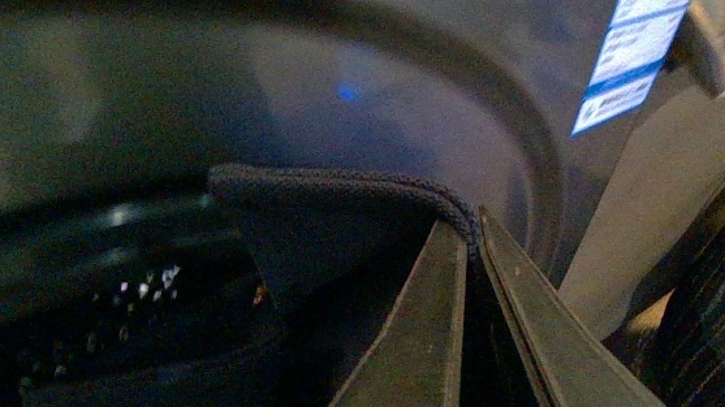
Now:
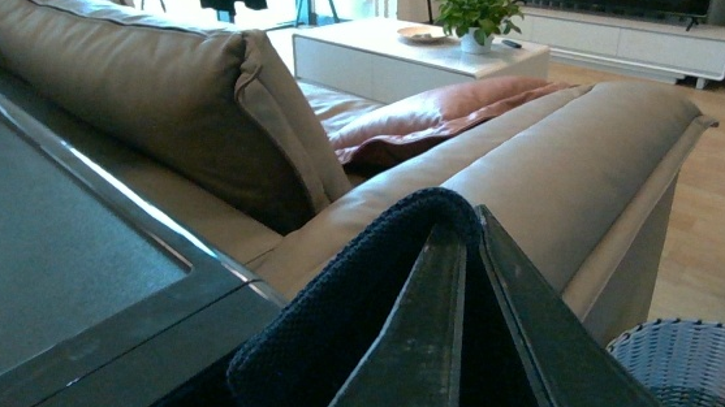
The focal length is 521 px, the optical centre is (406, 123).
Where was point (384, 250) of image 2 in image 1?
on the gripper
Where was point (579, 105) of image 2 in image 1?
out of view
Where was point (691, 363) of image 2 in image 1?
out of view
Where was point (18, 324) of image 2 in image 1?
out of view
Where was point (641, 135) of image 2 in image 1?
out of view
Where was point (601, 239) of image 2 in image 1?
out of view
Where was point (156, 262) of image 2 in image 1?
out of view
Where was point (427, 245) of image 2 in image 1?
on the gripper
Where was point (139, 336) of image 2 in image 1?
out of view
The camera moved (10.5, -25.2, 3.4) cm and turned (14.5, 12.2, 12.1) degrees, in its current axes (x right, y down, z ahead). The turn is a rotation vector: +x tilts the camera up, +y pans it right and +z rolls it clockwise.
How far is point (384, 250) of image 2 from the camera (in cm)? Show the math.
In image 1: it moves with the camera, so can't triangulate
Estimated depth ≈ 9.5 cm
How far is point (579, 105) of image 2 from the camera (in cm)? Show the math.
In image 1: out of view, so can't triangulate
Estimated depth ≈ 86.9 cm
